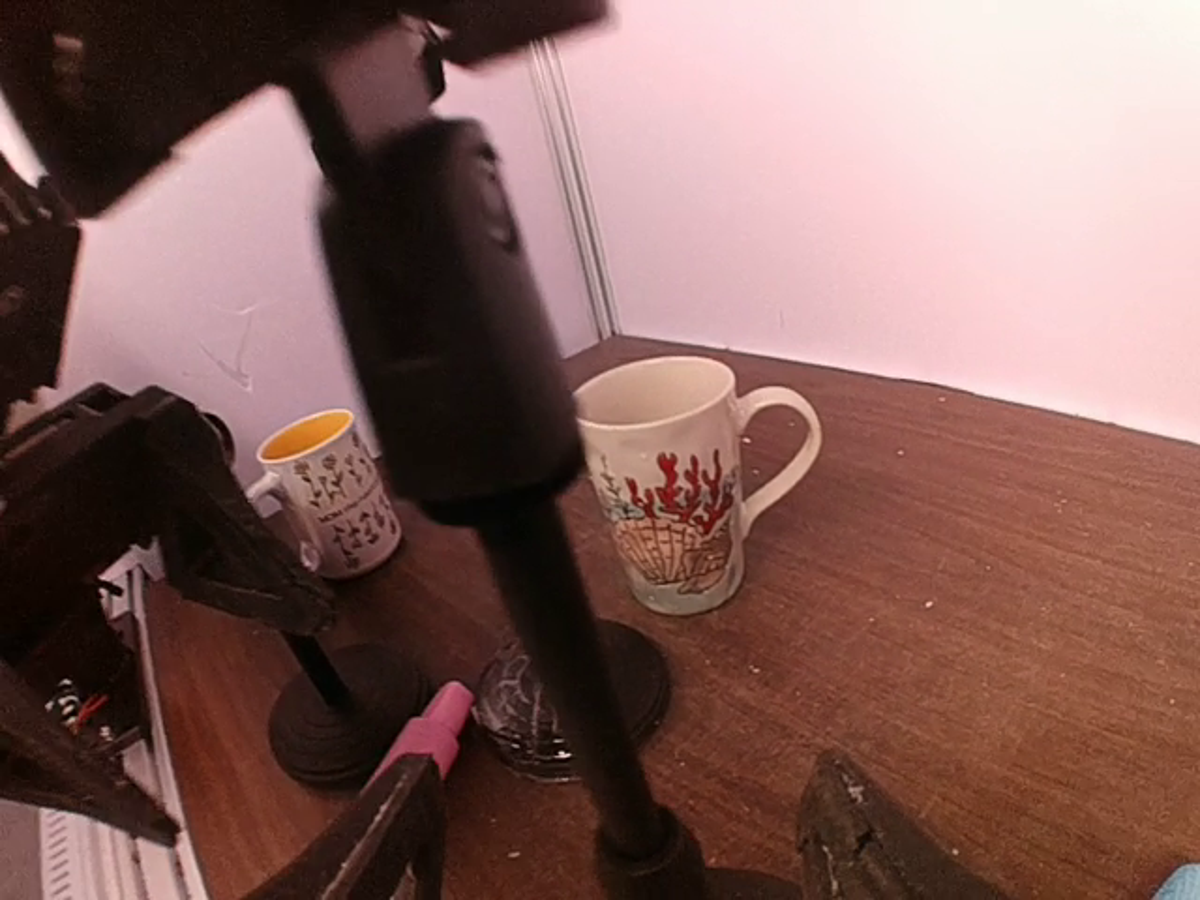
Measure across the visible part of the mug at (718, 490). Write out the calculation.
Actual size ≈ 13.6 cm
Opposite edges: (674, 356), (744, 566)
Size in pixels = sqrt((744 - 674)^2 + (566 - 356)^2) = 221 px
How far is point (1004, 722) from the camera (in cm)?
25.3
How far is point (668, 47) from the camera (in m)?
0.656
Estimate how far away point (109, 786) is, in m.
0.087
